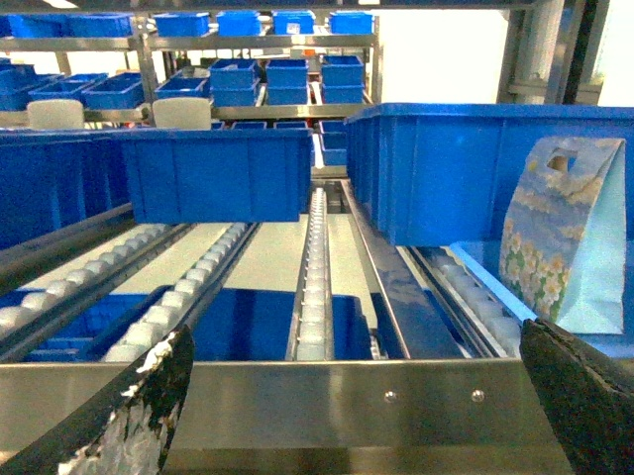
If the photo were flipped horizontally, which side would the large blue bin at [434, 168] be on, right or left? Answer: left
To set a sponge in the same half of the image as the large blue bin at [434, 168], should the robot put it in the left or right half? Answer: right
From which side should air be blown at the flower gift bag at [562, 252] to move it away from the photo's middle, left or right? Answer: left
